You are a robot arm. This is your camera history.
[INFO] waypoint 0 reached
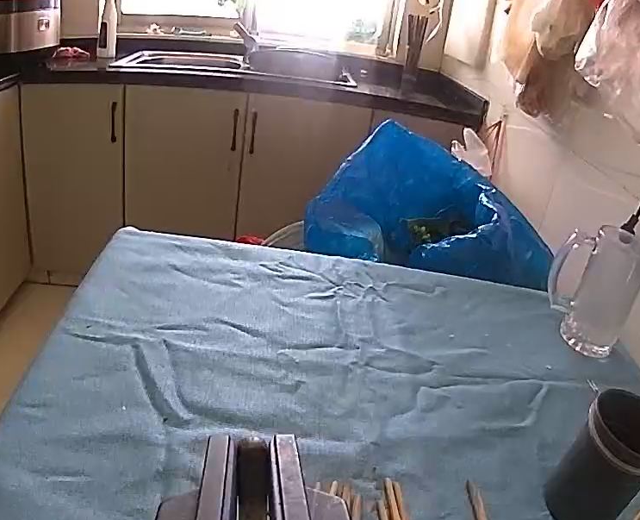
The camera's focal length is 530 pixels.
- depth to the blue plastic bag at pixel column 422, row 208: 980 millimeters
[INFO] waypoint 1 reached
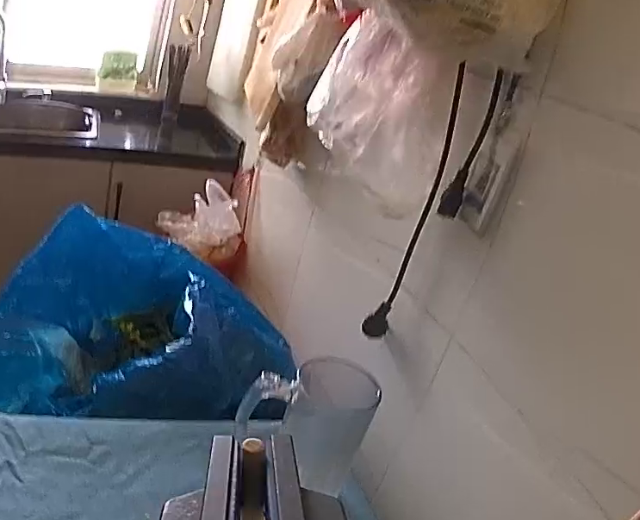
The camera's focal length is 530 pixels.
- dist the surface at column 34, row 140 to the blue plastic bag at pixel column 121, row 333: 721 millimeters
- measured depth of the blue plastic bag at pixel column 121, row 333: 798 millimeters
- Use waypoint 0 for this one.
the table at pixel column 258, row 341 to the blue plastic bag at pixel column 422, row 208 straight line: 557 millimeters
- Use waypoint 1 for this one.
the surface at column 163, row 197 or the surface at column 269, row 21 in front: The surface at column 269, row 21
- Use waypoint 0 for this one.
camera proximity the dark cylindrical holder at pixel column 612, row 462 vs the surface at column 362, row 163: The dark cylindrical holder at pixel column 612, row 462
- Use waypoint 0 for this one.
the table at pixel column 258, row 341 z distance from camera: 517 millimeters
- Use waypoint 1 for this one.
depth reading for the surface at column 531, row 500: 467 millimeters
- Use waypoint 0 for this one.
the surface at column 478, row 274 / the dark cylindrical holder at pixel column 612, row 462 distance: 471 millimeters
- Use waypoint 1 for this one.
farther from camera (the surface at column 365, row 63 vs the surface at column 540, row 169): The surface at column 365, row 63
